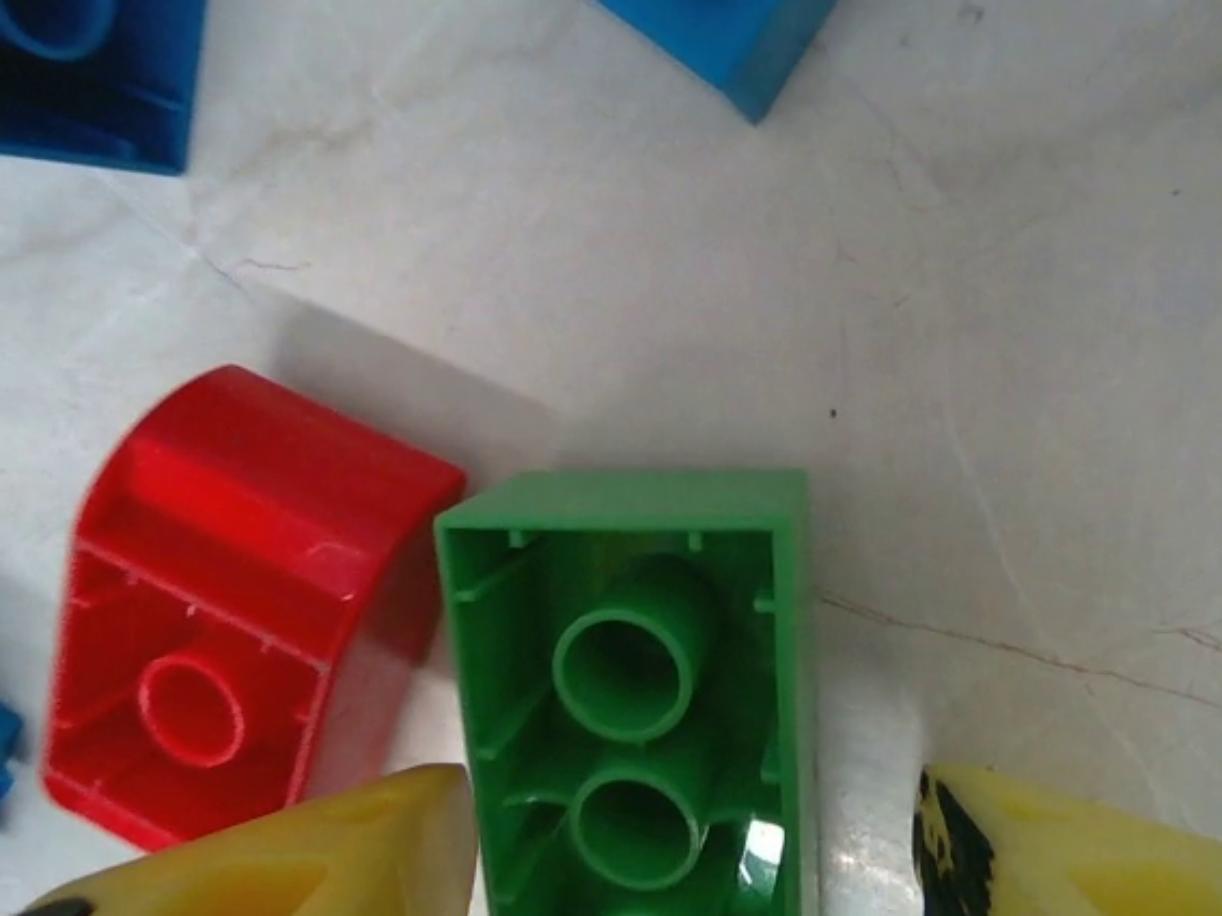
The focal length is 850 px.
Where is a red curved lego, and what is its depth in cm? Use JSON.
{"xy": [214, 593], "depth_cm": 8.4}
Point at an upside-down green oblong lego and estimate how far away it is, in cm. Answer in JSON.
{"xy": [636, 725], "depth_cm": 8.0}
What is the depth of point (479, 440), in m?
0.098
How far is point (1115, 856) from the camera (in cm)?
6.9
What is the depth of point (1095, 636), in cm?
8.7
